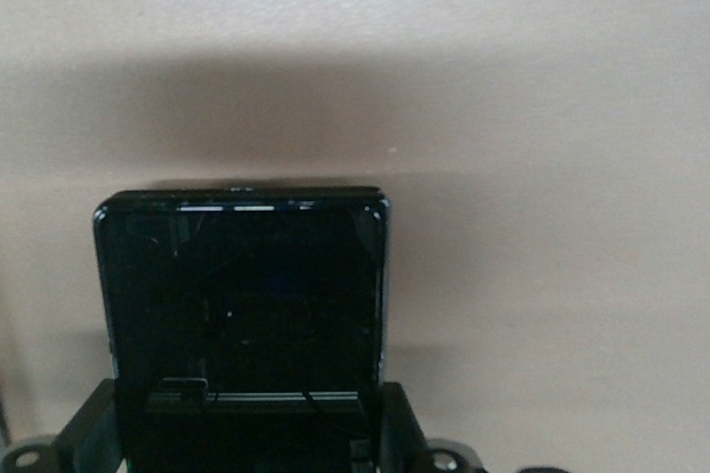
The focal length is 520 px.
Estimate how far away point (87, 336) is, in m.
0.168
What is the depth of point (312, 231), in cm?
12.2
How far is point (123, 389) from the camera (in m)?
0.133
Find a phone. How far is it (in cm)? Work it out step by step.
Pixel: (243, 295)
Edge pixels: (113, 359), (381, 359)
Size in the image = 381 - 113 = 268 px
Physical size ≈ 6.8 cm
Distance from the camera = focal length · physical size / size in the image = 520 · 6.8 / 268 = 13.2 cm
